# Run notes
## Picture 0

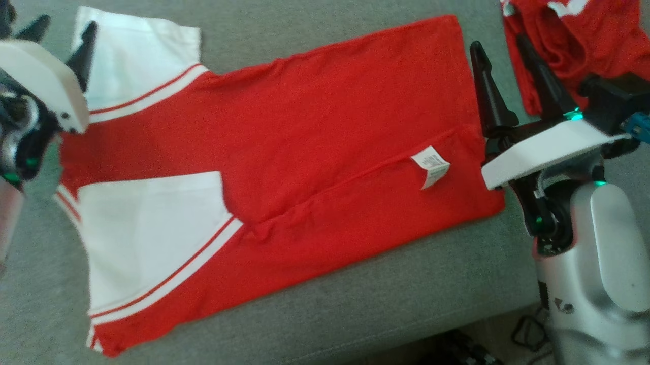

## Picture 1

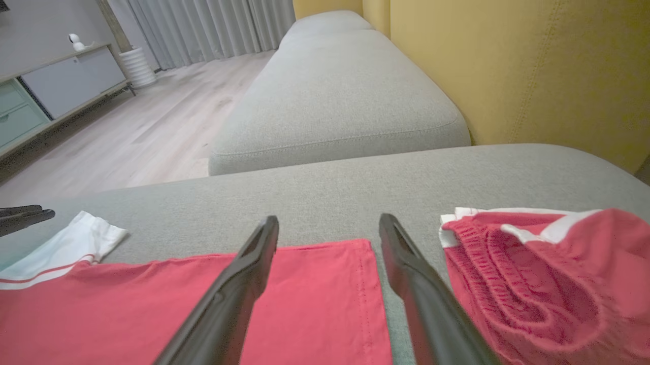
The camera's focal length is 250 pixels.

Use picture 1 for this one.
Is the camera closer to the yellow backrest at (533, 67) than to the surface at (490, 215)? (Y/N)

N

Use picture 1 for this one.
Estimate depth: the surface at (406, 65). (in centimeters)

about 69.8 cm

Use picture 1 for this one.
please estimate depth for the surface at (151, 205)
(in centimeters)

about 33.3 cm

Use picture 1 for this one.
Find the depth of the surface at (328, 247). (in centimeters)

about 22.0 cm

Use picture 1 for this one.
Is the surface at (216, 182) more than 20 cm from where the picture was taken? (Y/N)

Y

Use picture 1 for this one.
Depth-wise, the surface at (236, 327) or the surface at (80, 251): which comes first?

the surface at (236, 327)

